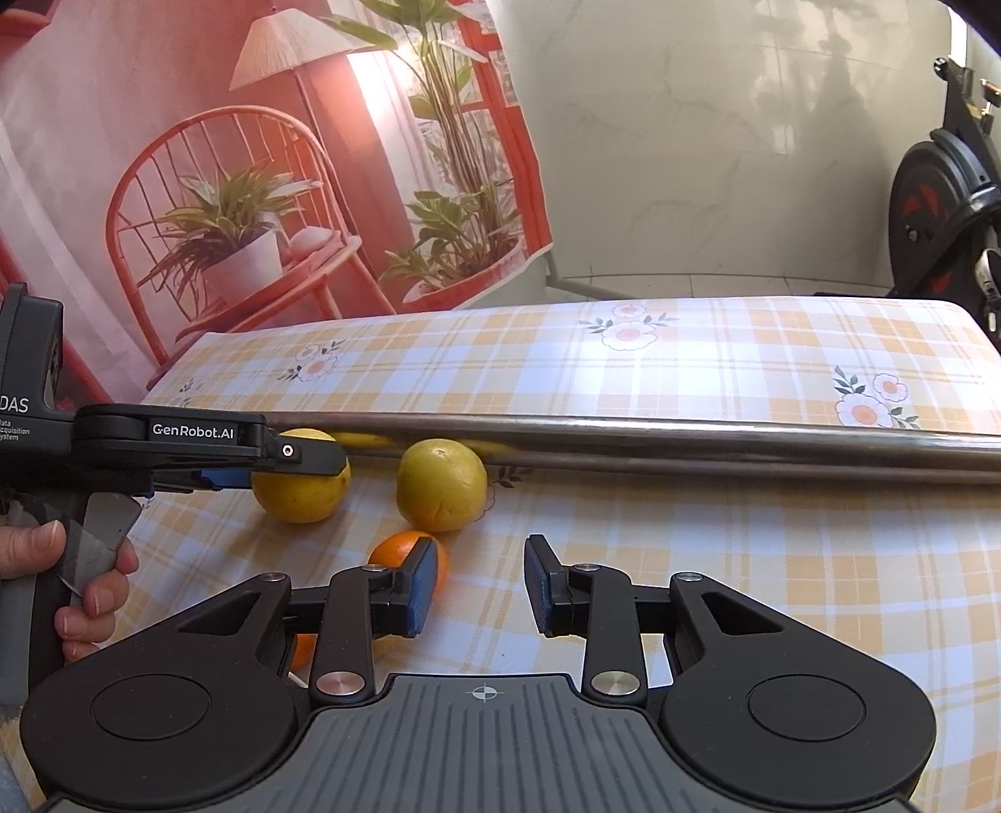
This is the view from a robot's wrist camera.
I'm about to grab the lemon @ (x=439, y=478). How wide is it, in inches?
About 1.7 in.
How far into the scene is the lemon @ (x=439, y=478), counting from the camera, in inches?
About 8.4 in.
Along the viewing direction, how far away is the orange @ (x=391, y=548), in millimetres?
About 197 mm.
